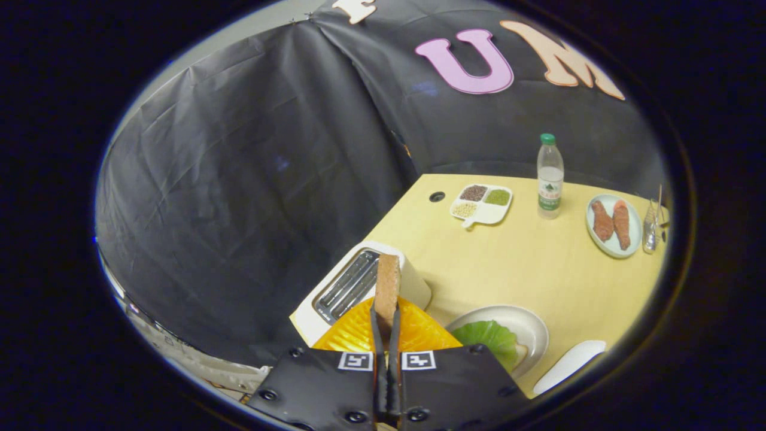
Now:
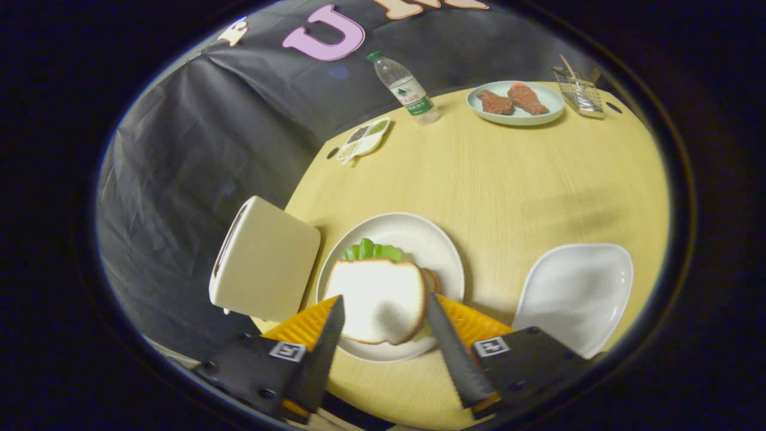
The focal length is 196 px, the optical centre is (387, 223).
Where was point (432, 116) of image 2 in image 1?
[554, 213]
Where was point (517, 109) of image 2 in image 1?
[613, 234]
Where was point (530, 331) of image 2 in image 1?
on the gripper
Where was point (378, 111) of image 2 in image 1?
[486, 164]
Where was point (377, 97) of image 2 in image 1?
[492, 149]
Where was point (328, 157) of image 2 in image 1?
[430, 199]
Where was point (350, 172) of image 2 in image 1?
[464, 236]
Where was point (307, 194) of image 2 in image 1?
[408, 236]
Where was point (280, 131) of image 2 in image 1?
[380, 144]
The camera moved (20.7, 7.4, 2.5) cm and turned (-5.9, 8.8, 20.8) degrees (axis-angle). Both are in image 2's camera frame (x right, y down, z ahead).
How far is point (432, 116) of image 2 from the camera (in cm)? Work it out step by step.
Match in image 1: (554, 213)
Lens distortion: too large to triangulate
Depth ≈ 36.7 cm
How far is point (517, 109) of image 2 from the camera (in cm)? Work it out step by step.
Match in image 1: (613, 234)
Lens distortion: too large to triangulate
Depth ≈ 25.2 cm
